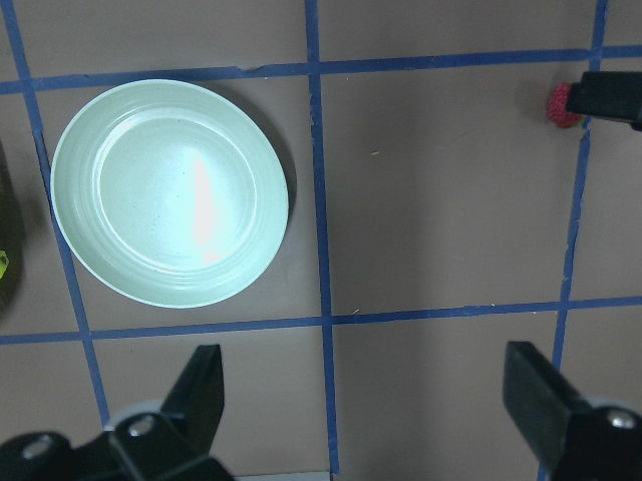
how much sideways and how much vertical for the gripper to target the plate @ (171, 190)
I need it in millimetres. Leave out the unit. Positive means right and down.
(-158, -27)
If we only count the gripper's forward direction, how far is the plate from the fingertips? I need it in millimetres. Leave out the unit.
266
